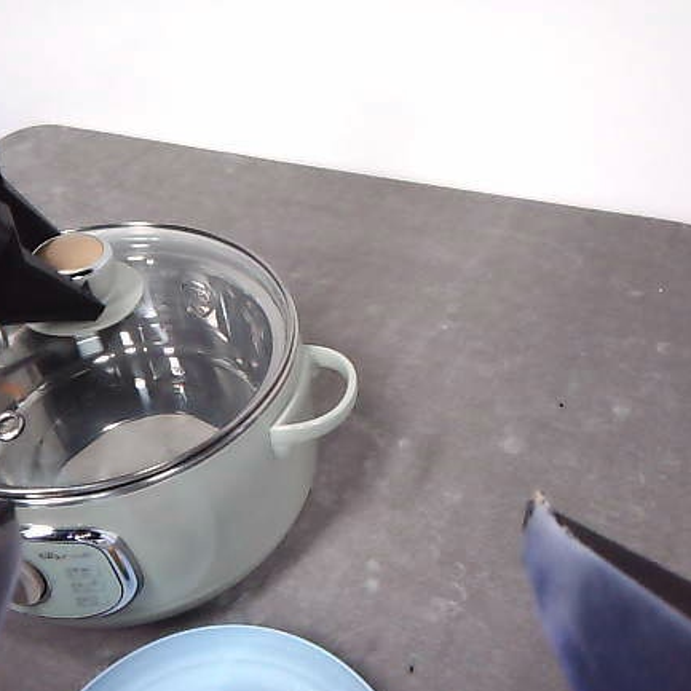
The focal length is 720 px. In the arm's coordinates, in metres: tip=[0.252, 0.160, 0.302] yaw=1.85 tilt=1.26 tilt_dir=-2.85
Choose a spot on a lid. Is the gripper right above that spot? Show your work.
Lid: pixel (18, 410)
Spot straight below the gripper: below the picture
Gap right in the picture ≈ -0.178 m
Gap up in the picture ≈ 0.269 m
Picture right, in the arm's axes = (cos(yaw), sin(yaw)) = (cos(1.85), sin(1.85)) = (-0.276, 0.961)
Picture up, in the arm's axes = (-sin(yaw), cos(yaw)) = (-0.961, -0.276)
Move = gap right · picture right + gap up · picture up = -0.178 · (-0.276, 0.961) + 0.269 · (-0.961, -0.276) = (-0.209, -0.245) m
Target = tip + move = (0.252, 0.160) + (-0.209, -0.245) = (0.043, -0.085) m
Length of the move = √((-0.209)² + (-0.245)²) = 0.322 m
Lined up (within 0.02 m)? 0.322 ≥ 0.02, so no
